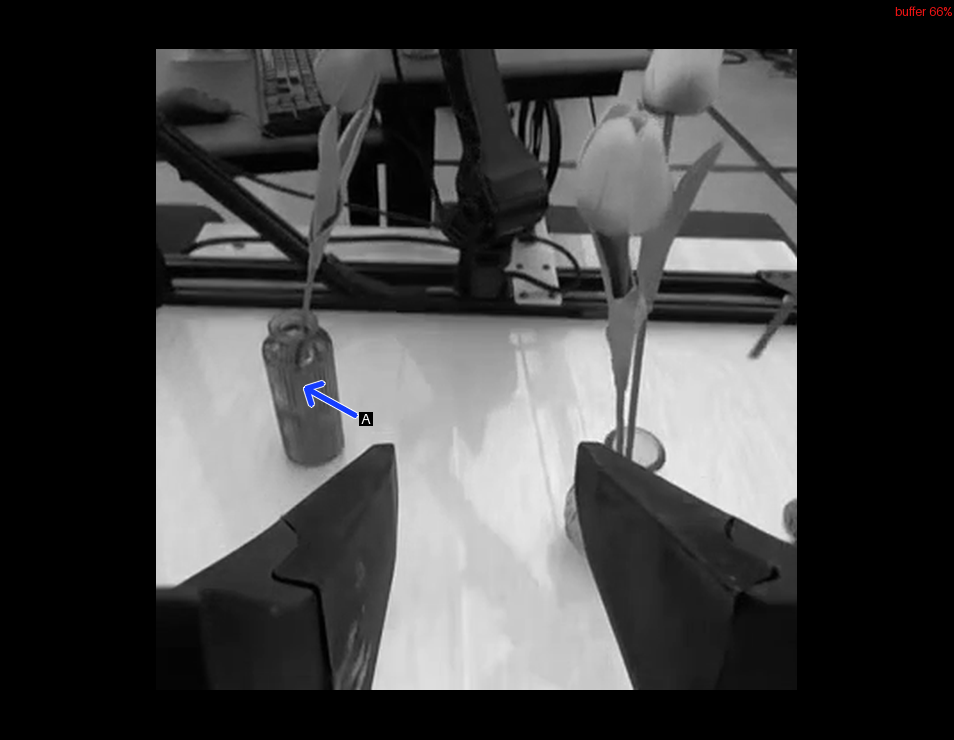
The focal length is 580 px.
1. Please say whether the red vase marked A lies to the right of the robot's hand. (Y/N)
N.
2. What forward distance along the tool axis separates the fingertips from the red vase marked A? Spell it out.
Thirty centimetres.
